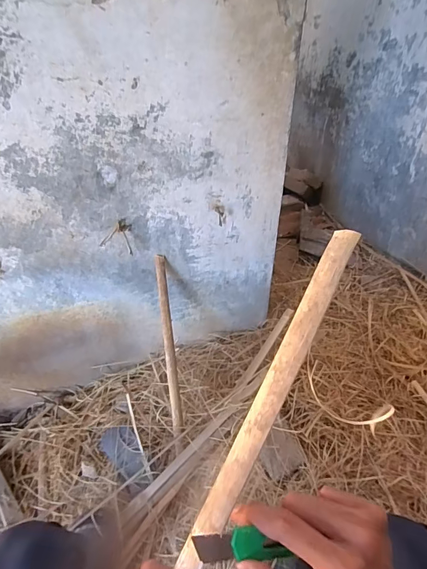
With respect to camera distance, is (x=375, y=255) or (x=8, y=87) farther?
(x=375, y=255)

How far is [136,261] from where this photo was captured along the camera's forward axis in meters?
0.940

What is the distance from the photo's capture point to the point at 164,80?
70.0cm

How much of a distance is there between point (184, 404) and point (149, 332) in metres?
0.236

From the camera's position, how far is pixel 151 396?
3.523 ft

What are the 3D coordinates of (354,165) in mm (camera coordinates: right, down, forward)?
(639, -540, 1665)

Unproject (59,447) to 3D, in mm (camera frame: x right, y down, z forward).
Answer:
(-426, 449, 1015)

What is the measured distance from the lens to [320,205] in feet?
6.247

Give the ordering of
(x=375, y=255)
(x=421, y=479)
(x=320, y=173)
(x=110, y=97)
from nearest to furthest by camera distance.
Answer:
(x=110, y=97) → (x=421, y=479) → (x=375, y=255) → (x=320, y=173)

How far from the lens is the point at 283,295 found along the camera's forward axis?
1.433 meters

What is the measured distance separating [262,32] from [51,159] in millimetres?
474

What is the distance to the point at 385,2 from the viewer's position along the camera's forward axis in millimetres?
1334

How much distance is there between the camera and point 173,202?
2.853ft

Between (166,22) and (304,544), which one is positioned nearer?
(304,544)

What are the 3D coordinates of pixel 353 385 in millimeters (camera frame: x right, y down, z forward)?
(397, 287, 1046)

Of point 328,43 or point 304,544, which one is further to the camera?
point 328,43

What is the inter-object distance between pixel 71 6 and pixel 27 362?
845 millimetres

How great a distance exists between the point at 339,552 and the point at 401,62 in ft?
5.166

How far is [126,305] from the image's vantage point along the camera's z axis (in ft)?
3.357

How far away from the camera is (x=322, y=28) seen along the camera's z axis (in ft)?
5.506

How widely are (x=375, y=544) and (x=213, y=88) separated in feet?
2.478

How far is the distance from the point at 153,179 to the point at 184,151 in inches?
3.61

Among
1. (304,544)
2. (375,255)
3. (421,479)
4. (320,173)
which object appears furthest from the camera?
(320,173)
